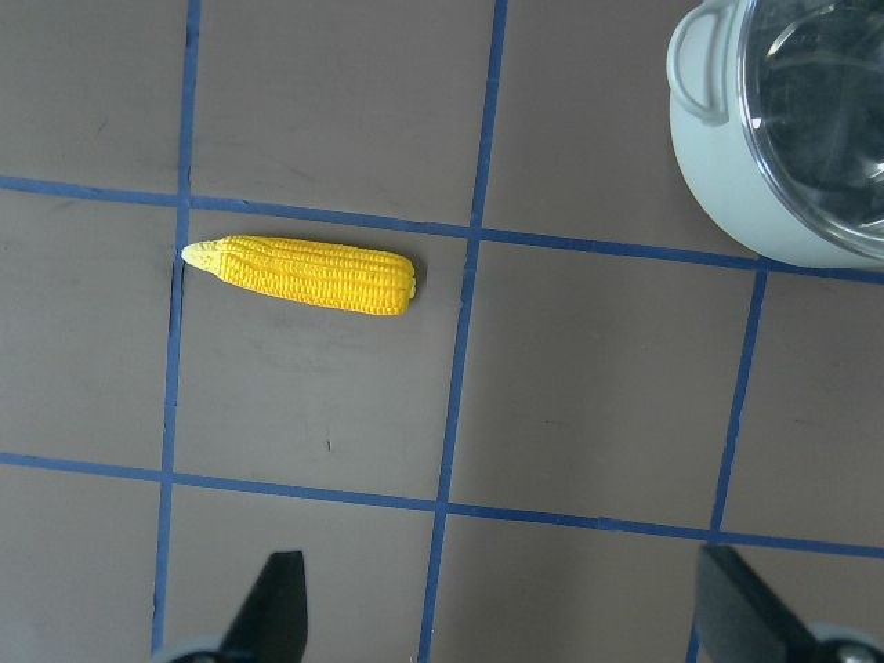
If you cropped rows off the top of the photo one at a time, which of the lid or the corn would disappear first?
the lid
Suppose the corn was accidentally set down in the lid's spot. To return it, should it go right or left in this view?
left
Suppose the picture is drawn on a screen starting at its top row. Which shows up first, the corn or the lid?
the lid
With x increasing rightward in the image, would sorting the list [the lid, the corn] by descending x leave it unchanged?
yes
